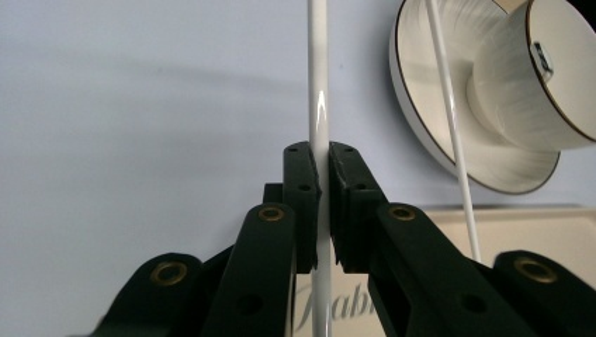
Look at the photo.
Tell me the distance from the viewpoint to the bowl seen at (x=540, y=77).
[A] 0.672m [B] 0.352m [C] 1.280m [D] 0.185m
[D]

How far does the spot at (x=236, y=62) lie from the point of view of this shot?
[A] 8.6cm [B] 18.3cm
[B]

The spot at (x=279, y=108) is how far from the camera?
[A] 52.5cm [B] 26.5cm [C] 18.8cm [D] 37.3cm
[C]

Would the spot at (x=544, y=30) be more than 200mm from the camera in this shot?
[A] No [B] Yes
[B]

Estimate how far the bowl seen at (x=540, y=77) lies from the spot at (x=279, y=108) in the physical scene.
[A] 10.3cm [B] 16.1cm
[B]

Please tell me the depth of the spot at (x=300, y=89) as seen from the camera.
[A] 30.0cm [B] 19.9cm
[B]

